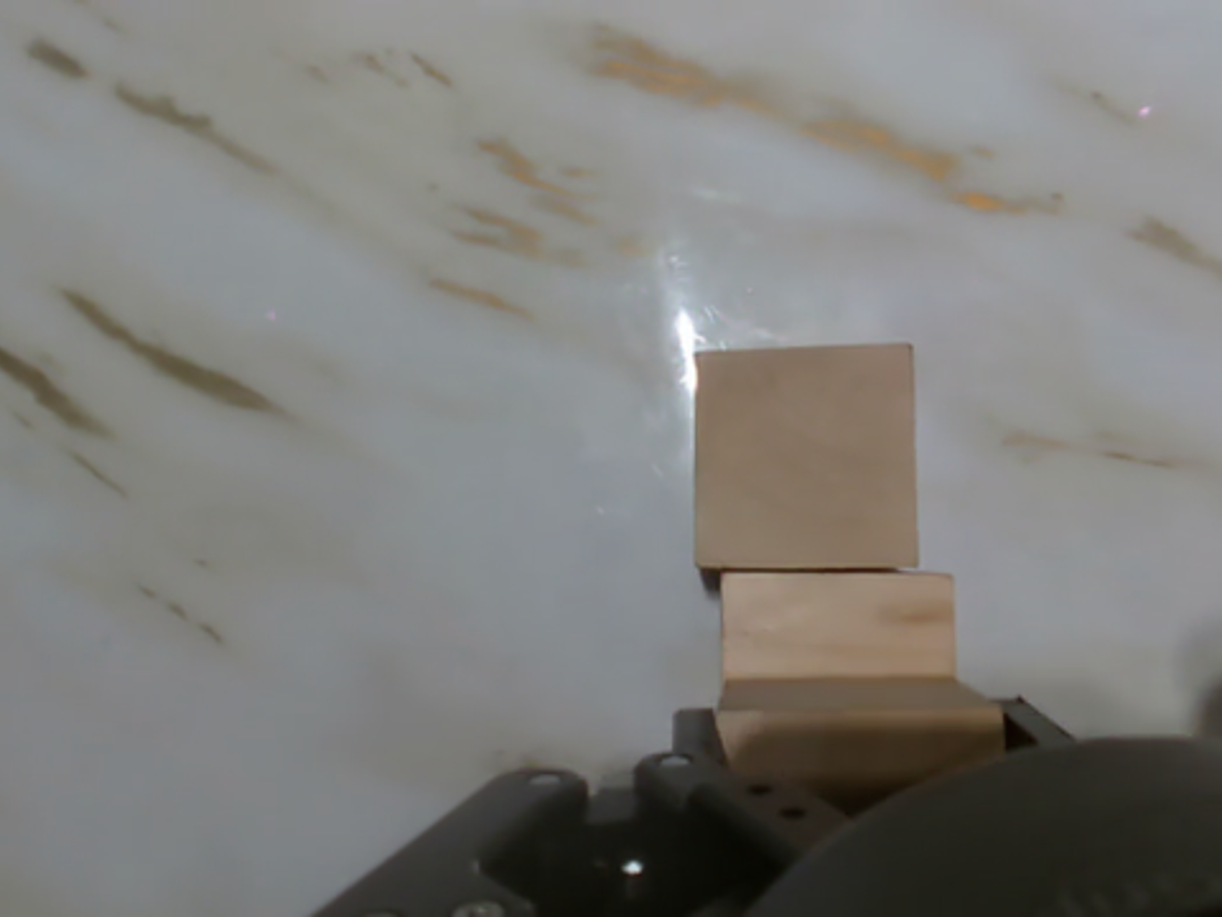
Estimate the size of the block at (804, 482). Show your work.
Real size ≈ 4.8 cm
Opposite edges: (801, 349), (807, 568)
Apparent size = √((807 − 801)² + (568 − 349)²) = 219 px
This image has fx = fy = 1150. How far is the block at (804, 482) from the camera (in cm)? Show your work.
Depth = focal length × real size / apparent size = 1150 × 4.8 / 219 = 25.2 cm
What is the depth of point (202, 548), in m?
0.31
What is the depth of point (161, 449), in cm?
31.1
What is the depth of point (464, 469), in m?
0.30
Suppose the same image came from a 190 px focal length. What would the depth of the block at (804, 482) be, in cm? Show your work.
Depth = focal length × real size / apparent size = 190 × 4.8 / 219 = 4.2 cm
